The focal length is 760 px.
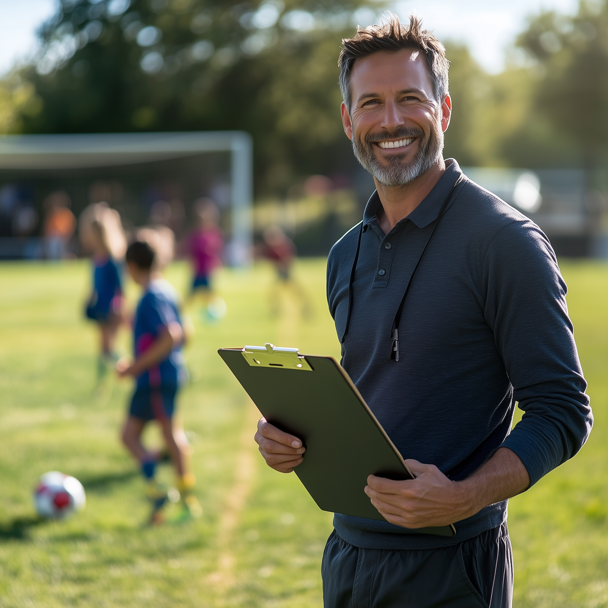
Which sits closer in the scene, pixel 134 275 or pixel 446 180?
pixel 446 180

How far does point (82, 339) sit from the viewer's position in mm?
13102

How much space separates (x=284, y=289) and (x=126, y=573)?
14444 mm

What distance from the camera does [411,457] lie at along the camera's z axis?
1.99m

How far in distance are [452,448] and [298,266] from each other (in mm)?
25673

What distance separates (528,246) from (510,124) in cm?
6172

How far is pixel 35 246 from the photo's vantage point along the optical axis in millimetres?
28812

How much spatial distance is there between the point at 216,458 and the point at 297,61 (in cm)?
3731

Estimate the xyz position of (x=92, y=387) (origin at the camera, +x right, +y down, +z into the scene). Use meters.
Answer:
(-2.60, 1.03, 9.33)

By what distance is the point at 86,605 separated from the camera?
12.9ft

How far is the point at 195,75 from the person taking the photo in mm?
38469

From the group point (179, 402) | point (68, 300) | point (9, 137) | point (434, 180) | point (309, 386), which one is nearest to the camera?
point (309, 386)

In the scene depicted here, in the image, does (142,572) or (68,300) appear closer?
(142,572)

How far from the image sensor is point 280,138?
132 ft

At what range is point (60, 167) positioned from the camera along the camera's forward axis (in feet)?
96.7

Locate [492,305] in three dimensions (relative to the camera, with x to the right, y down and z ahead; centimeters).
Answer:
(45, 0, 179)

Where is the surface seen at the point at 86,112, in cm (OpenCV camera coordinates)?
(-1047, -921, 3659)

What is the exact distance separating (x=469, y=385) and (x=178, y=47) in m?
40.0

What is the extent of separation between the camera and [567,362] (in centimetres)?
171

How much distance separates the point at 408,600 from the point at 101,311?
771cm

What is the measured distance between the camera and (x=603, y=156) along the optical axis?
1863 inches

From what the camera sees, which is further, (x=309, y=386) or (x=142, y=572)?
(x=142, y=572)

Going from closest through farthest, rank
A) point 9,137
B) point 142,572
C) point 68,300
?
point 142,572 → point 68,300 → point 9,137
